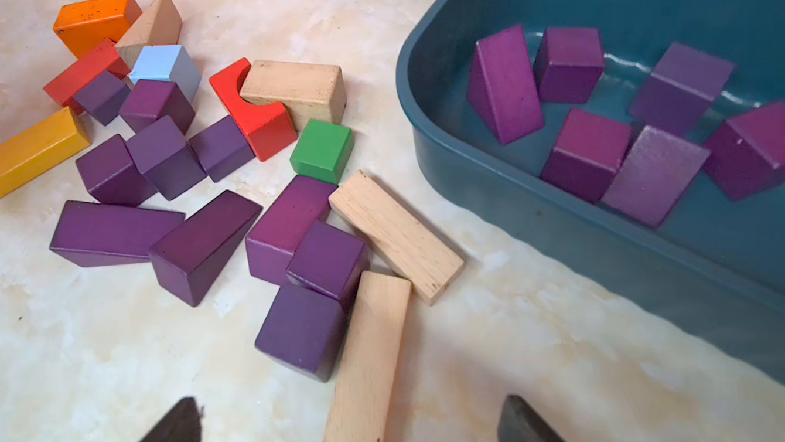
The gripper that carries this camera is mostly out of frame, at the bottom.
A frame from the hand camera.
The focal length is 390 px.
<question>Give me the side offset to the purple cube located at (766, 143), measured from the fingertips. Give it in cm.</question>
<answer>19.2 to the right</answer>
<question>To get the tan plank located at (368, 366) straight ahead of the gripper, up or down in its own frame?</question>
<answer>down</answer>
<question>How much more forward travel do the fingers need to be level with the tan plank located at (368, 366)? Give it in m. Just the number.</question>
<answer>0.061</answer>
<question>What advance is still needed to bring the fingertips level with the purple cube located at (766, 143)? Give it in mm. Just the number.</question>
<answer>110</answer>
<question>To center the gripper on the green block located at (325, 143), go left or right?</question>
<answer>left</answer>
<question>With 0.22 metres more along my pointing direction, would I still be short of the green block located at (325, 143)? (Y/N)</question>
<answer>N</answer>
